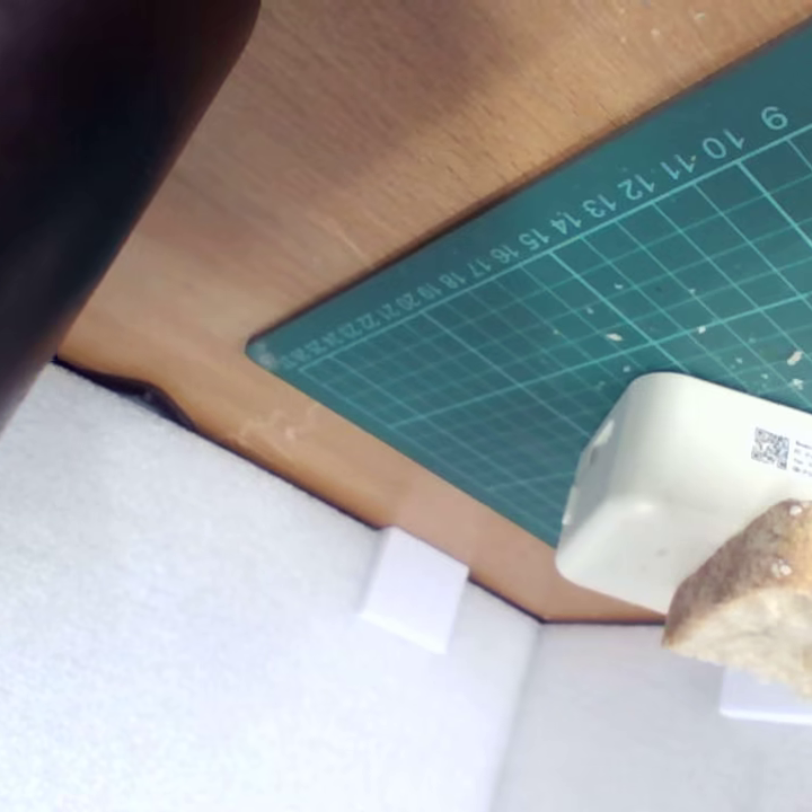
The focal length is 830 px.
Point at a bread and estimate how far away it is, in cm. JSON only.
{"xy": [788, 612], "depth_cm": 29.0}
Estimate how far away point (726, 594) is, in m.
0.296
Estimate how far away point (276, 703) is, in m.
0.555
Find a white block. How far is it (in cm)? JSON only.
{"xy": [417, 576], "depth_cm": 63.0}
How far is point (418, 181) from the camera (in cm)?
28.9
